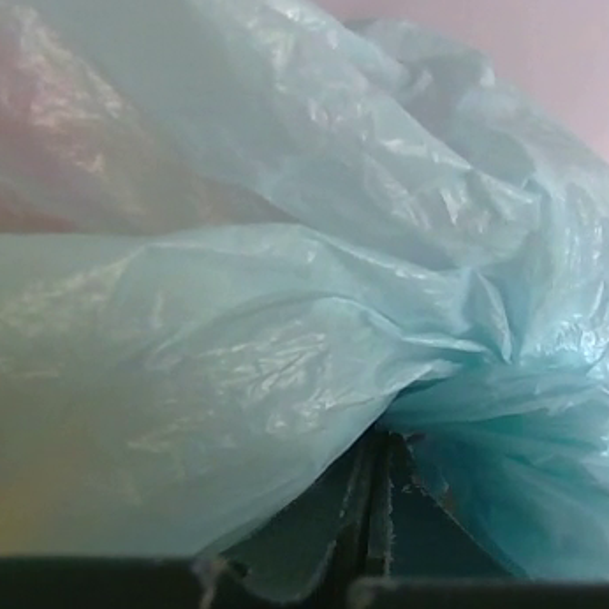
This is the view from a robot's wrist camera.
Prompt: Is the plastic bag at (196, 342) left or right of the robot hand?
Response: left

